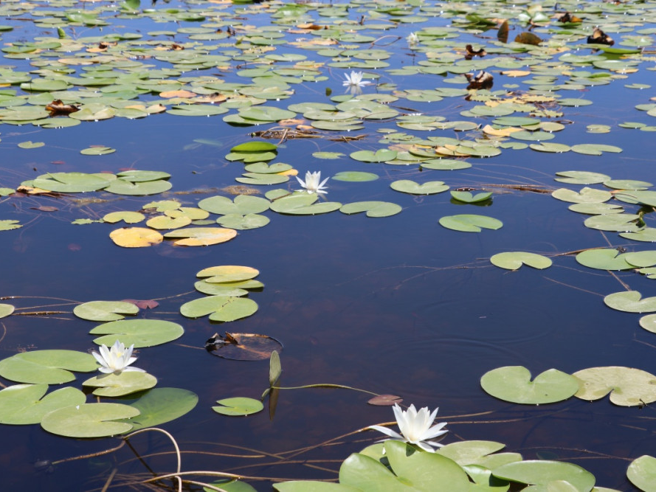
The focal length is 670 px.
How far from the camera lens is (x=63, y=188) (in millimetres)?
3467

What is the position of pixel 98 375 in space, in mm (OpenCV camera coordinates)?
(-712, 401, 2087)

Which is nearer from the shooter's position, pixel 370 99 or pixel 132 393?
pixel 132 393

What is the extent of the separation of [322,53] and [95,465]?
18.0 ft

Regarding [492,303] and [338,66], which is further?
[338,66]

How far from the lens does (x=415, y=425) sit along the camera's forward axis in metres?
1.71

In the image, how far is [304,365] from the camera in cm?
216

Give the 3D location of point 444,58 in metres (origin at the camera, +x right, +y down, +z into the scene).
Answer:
(1.12, -1.80, 6.40)

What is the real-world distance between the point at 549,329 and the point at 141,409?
1.41 meters

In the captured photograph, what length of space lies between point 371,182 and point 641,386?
6.34ft

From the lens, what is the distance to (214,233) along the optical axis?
9.89 feet

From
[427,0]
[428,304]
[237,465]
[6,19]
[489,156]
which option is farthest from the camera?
[427,0]

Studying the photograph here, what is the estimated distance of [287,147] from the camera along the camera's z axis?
13.6 ft

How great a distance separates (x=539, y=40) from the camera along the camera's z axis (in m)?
7.25

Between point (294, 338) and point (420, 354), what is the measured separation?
43 centimetres

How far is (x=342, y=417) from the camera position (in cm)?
194

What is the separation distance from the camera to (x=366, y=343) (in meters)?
2.28

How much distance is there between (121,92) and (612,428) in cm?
437

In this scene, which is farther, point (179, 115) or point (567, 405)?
point (179, 115)

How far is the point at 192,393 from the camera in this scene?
2.02 metres

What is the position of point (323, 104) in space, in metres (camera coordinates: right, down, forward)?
(-0.03, -1.04, 4.90)

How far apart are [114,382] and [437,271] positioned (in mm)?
1335

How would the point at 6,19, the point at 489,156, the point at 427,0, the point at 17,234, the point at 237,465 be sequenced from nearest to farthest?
the point at 237,465
the point at 17,234
the point at 489,156
the point at 6,19
the point at 427,0
